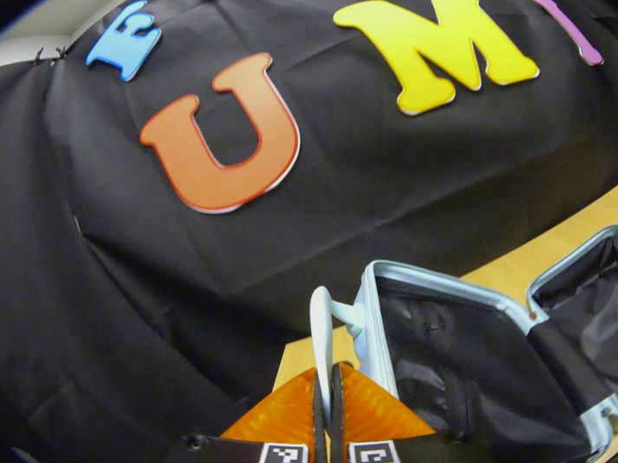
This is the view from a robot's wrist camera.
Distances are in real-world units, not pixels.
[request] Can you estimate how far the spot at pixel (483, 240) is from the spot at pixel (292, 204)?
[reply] 34.8 cm
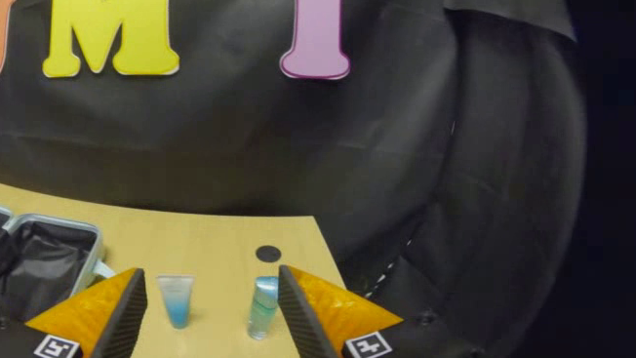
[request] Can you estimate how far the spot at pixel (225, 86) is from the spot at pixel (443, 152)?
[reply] 63.5 cm
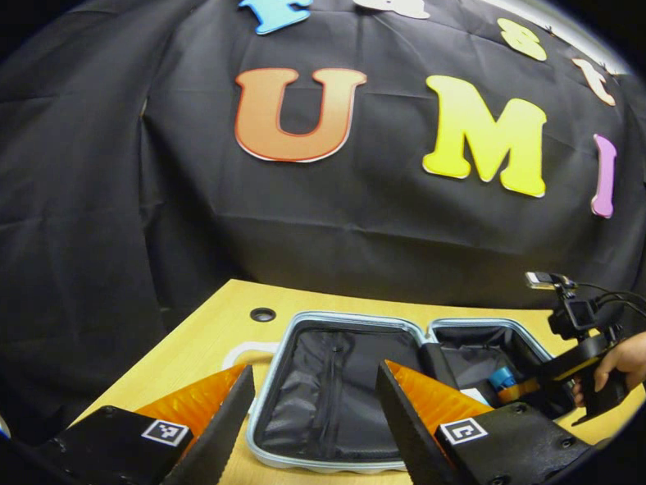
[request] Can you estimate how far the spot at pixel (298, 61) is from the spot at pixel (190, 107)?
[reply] 29.0 cm
